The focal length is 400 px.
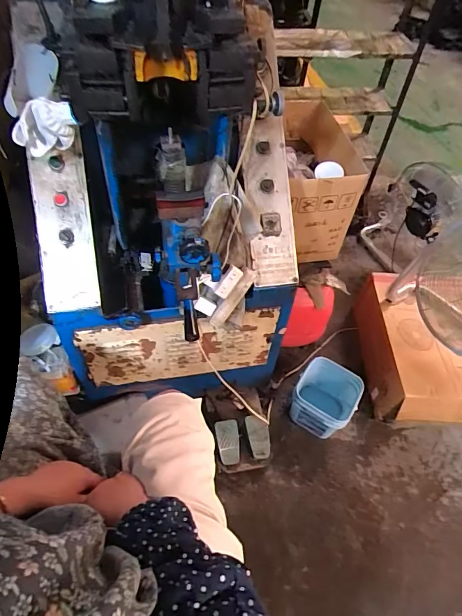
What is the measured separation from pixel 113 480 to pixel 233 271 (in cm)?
57.7

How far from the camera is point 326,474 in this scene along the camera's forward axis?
1415mm

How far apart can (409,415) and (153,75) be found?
130.0cm

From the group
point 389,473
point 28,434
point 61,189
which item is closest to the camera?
point 28,434

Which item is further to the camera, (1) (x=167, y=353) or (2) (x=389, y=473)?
(2) (x=389, y=473)

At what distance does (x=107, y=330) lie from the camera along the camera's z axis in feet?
3.491

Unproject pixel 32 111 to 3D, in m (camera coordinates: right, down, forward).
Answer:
(-0.387, -0.383, 0.787)

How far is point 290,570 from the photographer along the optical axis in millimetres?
1250

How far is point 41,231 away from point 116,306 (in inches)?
9.95

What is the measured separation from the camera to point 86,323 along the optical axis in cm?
103.7

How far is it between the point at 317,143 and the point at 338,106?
0.334 meters

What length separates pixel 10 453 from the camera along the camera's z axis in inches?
24.06

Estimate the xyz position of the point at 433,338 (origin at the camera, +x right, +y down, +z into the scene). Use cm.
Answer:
(76.5, 11.5, 152.6)

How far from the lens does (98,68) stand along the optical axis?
743 millimetres

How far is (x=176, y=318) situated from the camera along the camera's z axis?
1.084 metres

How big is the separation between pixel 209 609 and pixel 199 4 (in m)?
0.898

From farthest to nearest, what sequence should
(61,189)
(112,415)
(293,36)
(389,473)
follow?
(293,36) > (389,473) > (112,415) > (61,189)

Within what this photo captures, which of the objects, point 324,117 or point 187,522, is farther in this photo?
point 324,117

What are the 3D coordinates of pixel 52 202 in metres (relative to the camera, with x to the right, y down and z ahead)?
(-0.432, -0.256, 0.977)

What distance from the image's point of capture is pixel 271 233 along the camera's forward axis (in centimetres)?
108.2

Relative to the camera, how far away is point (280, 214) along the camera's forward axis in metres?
1.095

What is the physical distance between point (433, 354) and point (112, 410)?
115.3 centimetres

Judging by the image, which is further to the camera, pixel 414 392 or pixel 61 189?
pixel 414 392
